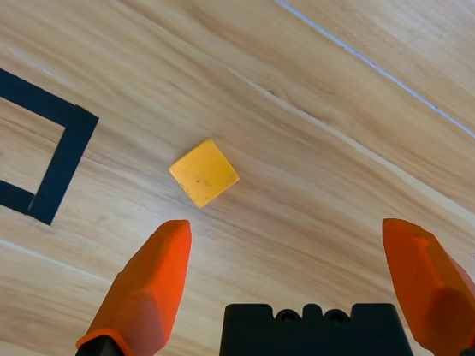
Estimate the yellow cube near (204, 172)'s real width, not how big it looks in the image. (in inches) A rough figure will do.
2in
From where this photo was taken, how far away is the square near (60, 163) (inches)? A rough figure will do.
11in
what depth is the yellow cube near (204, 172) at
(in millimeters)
289mm
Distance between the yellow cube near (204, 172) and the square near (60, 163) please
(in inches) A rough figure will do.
5in
